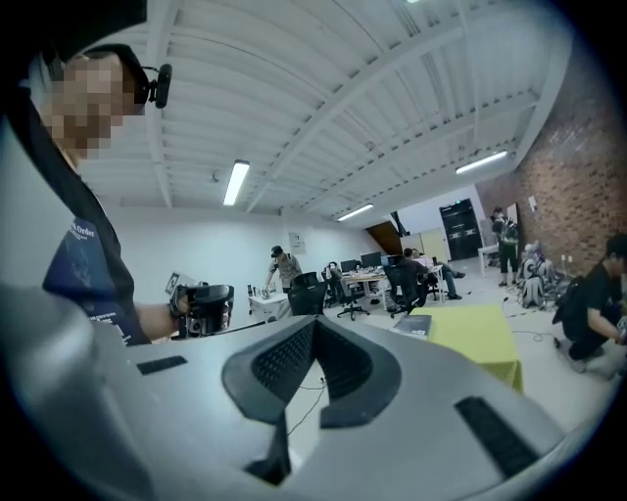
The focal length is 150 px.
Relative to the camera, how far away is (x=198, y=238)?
2549mm

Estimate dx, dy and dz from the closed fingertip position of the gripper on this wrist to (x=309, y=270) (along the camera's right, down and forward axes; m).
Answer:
(-0.169, 0.614, 3.875)

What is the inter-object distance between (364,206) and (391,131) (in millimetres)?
2065

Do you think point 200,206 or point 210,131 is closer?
point 210,131

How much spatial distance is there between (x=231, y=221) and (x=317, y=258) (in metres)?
2.482

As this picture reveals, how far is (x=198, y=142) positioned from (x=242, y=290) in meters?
2.737

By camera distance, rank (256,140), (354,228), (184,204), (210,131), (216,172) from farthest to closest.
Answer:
(354,228) → (184,204) → (216,172) → (256,140) → (210,131)

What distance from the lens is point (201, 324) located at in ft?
0.783

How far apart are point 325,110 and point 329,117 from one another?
10.4cm

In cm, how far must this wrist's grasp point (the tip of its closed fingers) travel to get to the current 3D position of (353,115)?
221.2

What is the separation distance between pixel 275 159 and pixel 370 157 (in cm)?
163.3

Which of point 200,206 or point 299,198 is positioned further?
point 299,198

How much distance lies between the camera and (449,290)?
2.273m

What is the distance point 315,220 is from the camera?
461.8cm

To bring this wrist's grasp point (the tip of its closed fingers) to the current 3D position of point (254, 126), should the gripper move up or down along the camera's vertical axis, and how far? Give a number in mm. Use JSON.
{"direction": "up", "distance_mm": 1498}

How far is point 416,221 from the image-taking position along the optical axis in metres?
6.950

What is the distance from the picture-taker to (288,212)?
3.987m

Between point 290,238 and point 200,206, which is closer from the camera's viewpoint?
point 200,206

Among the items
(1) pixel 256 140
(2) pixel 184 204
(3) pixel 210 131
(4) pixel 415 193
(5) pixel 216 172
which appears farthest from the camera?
(4) pixel 415 193

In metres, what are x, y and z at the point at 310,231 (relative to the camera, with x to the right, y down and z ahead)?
(-0.162, -0.432, 4.342)

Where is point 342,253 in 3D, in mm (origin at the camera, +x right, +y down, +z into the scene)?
(928, 274, 5070)

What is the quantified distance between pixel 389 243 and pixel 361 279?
3.974 m

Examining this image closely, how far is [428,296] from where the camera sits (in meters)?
2.774

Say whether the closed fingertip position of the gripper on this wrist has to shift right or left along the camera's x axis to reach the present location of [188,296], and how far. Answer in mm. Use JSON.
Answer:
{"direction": "left", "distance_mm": 251}

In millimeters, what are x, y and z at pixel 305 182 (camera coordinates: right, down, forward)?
(-215, -1314, 2920)

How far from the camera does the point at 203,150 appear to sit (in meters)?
1.532

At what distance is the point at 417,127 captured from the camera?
1592 millimetres
